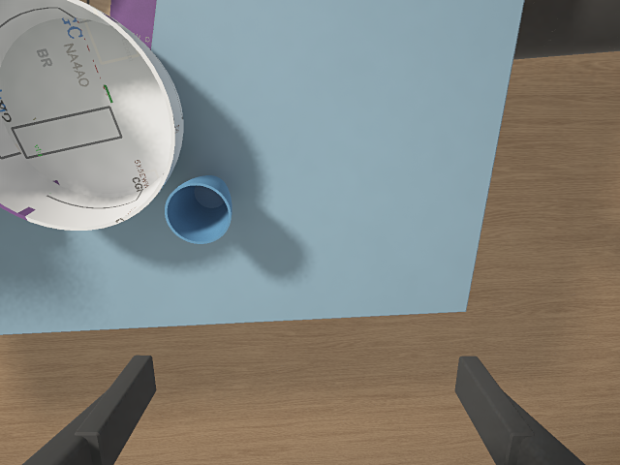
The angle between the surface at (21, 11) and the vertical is 8 deg.
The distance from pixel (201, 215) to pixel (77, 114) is 12 cm.
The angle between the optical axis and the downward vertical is 23 deg.
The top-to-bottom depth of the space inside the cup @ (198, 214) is 5 cm.
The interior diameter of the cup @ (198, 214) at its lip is 4 cm.
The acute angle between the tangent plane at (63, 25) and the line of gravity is 90 deg.
